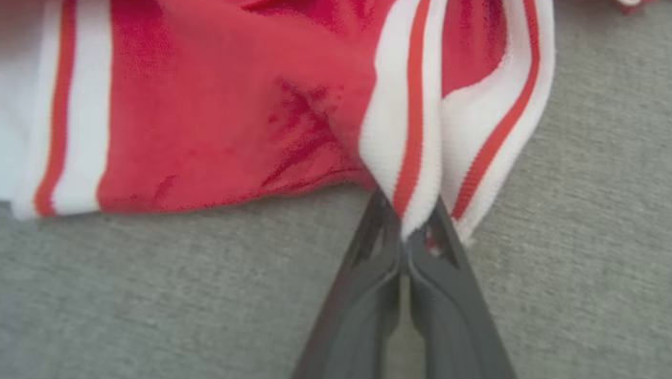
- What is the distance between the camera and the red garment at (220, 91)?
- Roughly 123 millimetres from the viewpoint.
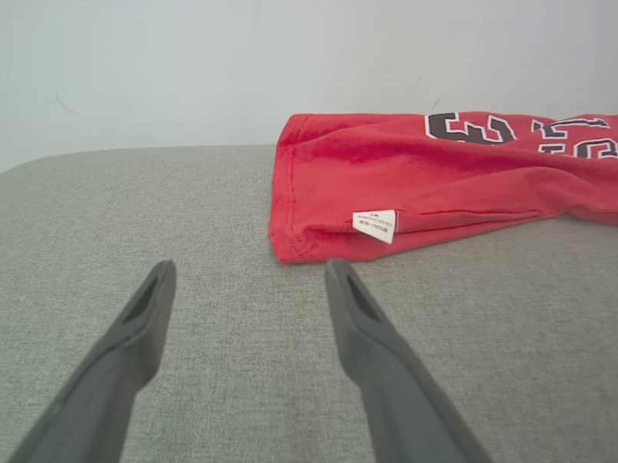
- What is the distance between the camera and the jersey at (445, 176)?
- Roughly 318 millimetres from the viewpoint.
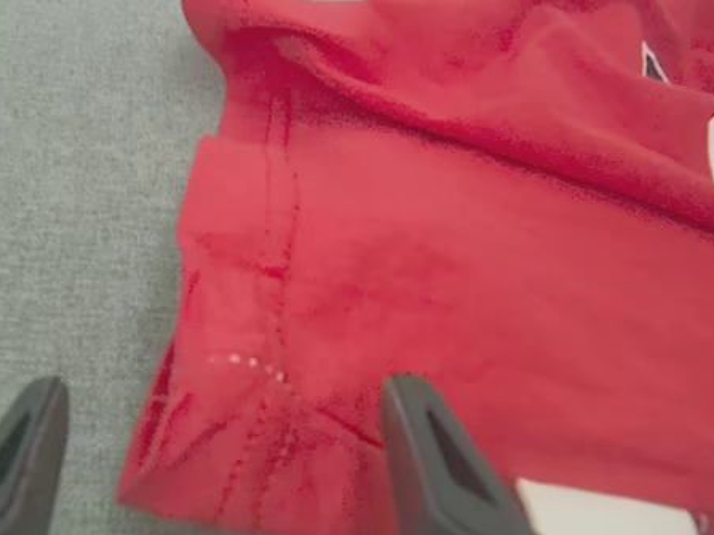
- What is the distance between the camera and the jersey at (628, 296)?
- Roughly 170 millimetres from the viewpoint.
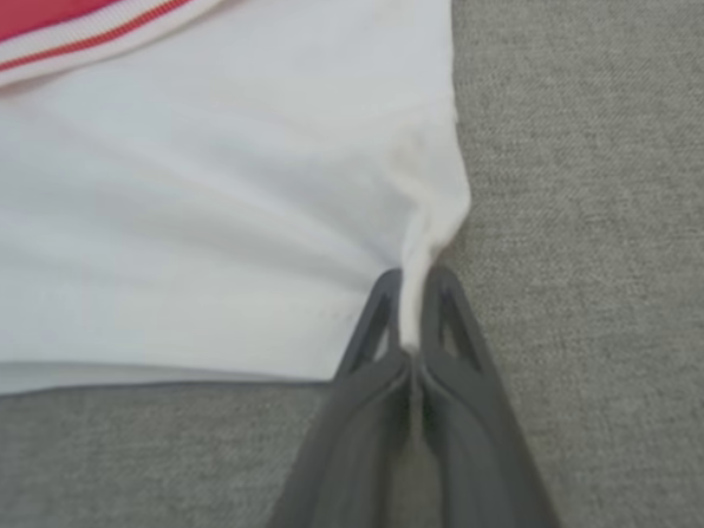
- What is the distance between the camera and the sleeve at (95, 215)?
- Roughly 119 millimetres from the viewpoint.
